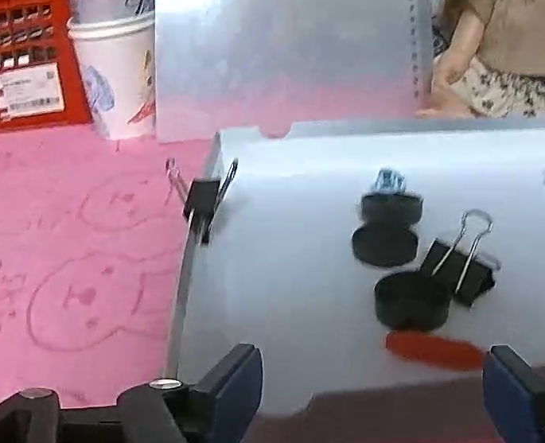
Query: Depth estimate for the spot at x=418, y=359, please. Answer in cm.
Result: 22.5 cm
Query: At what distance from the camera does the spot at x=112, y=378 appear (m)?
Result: 0.236 m
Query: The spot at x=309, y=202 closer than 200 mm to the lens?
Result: nope
